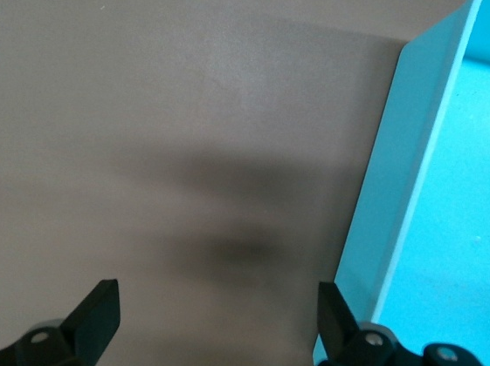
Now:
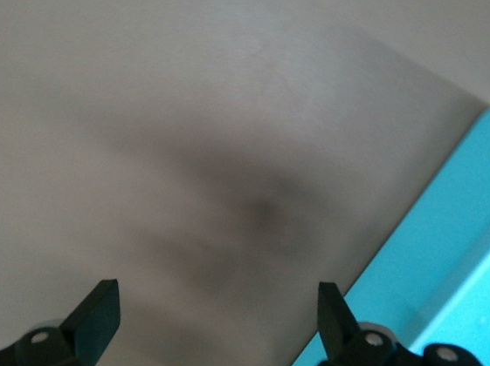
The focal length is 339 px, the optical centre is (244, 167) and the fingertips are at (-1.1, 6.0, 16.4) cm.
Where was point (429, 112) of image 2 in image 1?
[353, 65]
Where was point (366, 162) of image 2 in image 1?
[314, 128]
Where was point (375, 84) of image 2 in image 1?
[296, 57]
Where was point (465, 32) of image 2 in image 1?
out of view
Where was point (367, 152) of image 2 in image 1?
[312, 119]
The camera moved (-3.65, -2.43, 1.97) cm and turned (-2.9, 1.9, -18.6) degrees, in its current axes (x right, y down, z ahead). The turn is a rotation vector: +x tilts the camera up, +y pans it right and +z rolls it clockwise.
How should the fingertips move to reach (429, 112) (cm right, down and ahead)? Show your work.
In image 1: (353, 65)
Lens distortion: small
Corrected for the turn = (353, 65) rotated by (2.9, -1.9, 18.6) degrees = (372, 86)
Parallax in x = 372 - 429 = -57 px
Pixels from centre = 372 - 244 = 128 px
Depth = (focal length * move right - pixels from centre * move ahead) / parallax = (339 * (-3.65) - 128 * 1.97) / (-57) = (-1237.35 - 252.16) / (-57) = -1489.51 / (-57) = 26.1 cm
Right of the camera ~ 14.4 cm
Down from the camera ~ -4.3 cm
From the fingertips = (right, down, depth) - fingertips = (14.4, -4.3, 26.1) - (-1.1, 6.0, 16.4) = (15.5, -10.3, 9.7) cm
Between the fingers? no
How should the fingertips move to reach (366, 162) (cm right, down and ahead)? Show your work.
In image 1: (314, 128)
Lens distortion: small
Corrected for the turn = (314, 128) rotated by (2.9, -1.9, 18.6) degrees = (314, 134)
Parallax in x = 314 - 366 = -52 px
Pixels from centre = 314 - 244 = 70 px
Depth = (focal length * move right - pixels from centre * move ahead) / parallax = (339 * (-3.65) - 70 * 1.97) / (-52) = (-1237.35 - 137.9) / (-52) = -1375.25 / (-52) = 26.4 cm
Right of the camera = (x - centre x) * depth / focal length = (366 - 244) * 26.4 / 339 = 9.5 cm
Down from the camera = (y - centre y) * depth / focal length = (162 - 167) * 26.4 / 339 = -0.4 cm
From the fingertips = (right, down, depth) - fingertips = (9.5, -0.4, 26.4) - (-1.1, 6.0, 16.4) = (10.6, -6.4, 10.0) cm
Between the fingers? no
